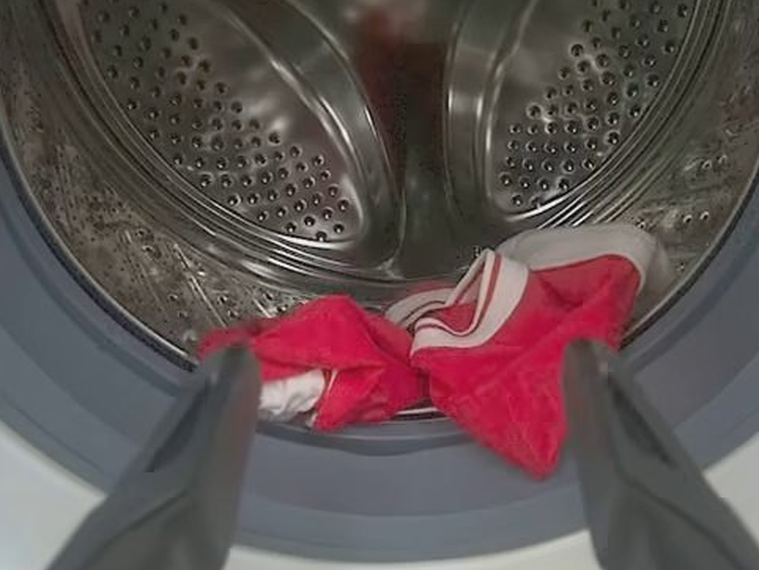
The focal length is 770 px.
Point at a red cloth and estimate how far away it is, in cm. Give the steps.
Position in the image: (339, 378)
Opposite edges: (293, 313), (330, 430)
Span in the image = √((330 − 293)² + (430 − 313)²) = 123 px
Physical span ≈ 5.5 cm
Depth = focal length × physical span ÷ span in the image = 770 × 5.5 ÷ 123 = 34.4 cm
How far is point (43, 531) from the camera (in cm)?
30.9
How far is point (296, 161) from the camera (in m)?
0.616
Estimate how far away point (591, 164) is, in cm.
62.6
